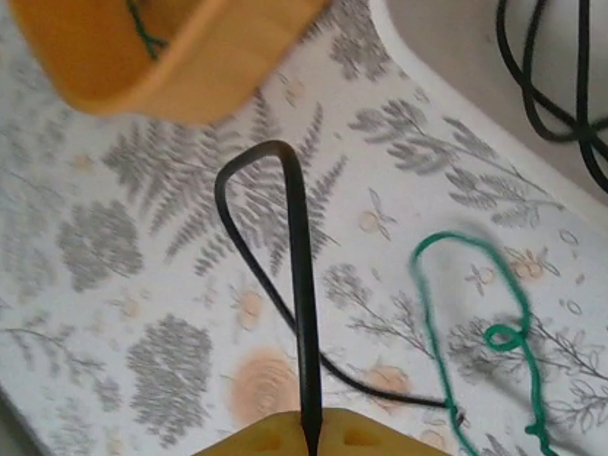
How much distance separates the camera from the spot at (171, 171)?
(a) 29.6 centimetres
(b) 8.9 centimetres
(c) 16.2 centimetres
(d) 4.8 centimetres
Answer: a
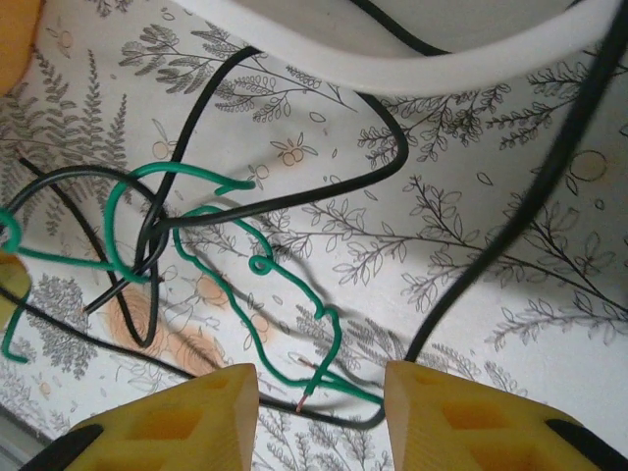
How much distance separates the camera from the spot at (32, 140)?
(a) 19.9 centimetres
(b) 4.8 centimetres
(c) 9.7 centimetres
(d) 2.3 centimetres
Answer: a
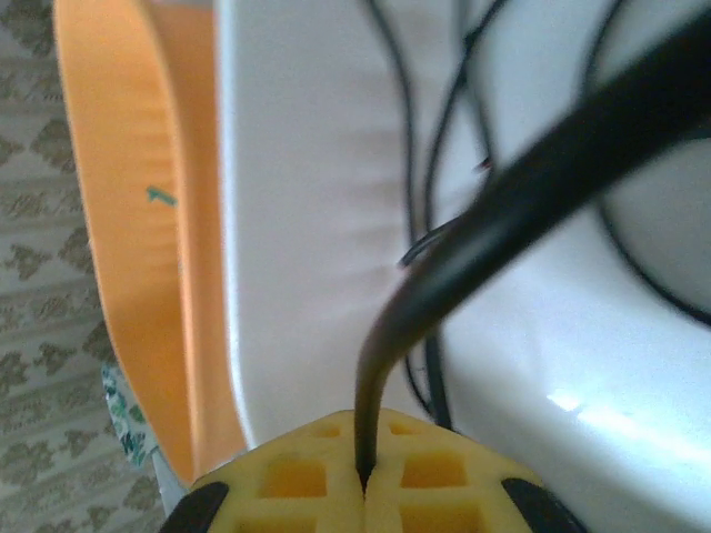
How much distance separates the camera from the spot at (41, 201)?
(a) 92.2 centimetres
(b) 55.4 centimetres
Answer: b
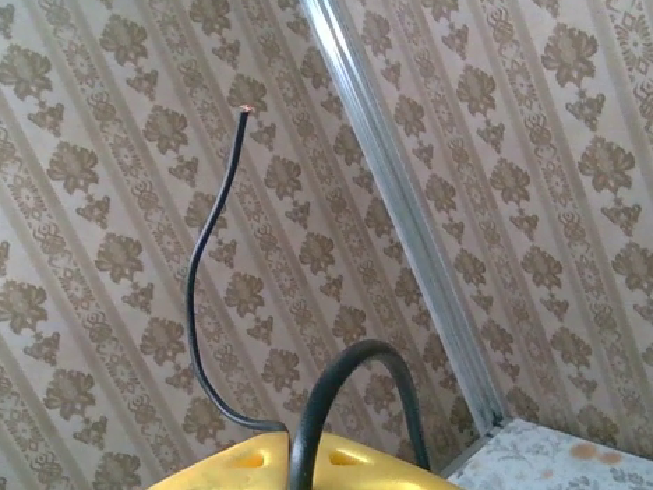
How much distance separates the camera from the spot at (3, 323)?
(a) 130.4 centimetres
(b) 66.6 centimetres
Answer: b
